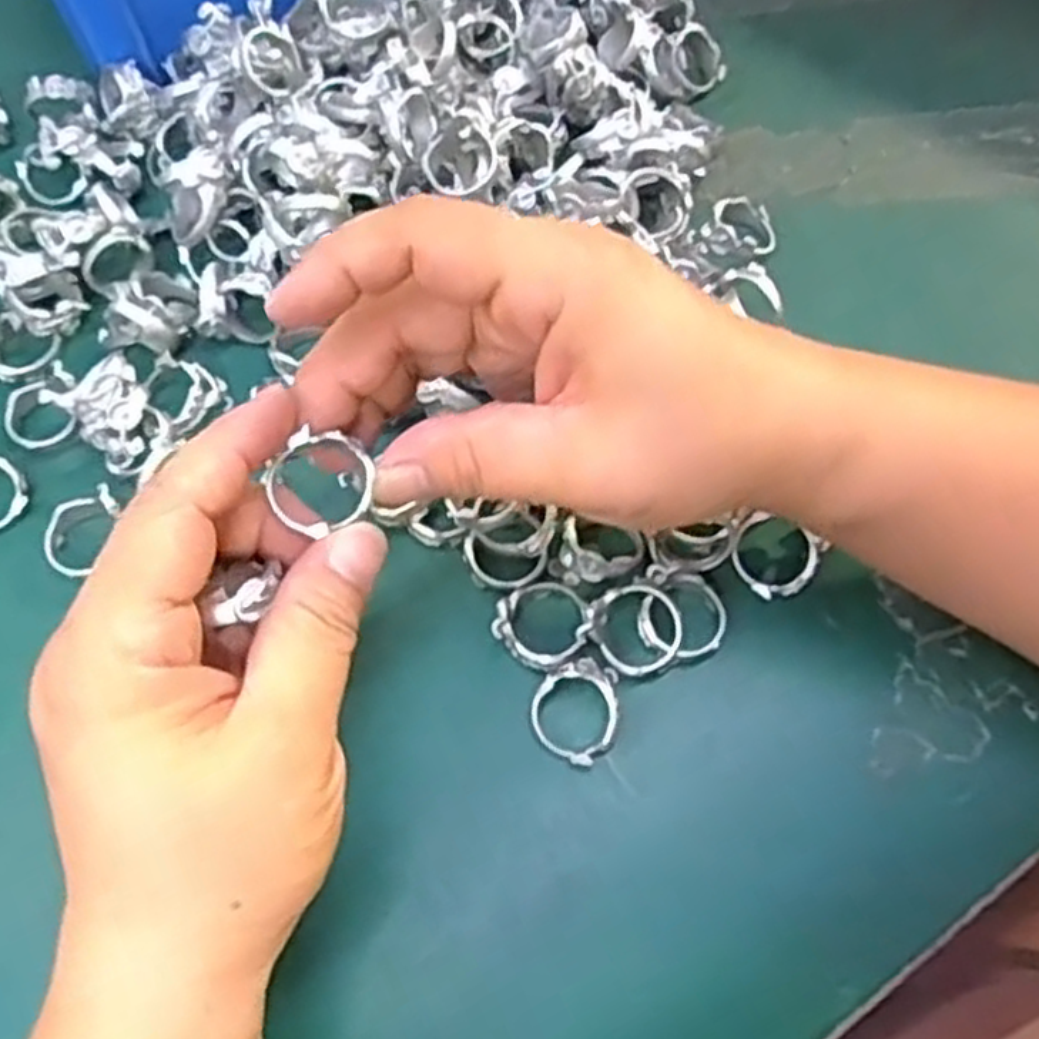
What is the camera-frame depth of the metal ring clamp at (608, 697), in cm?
28.8
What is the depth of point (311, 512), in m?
0.24
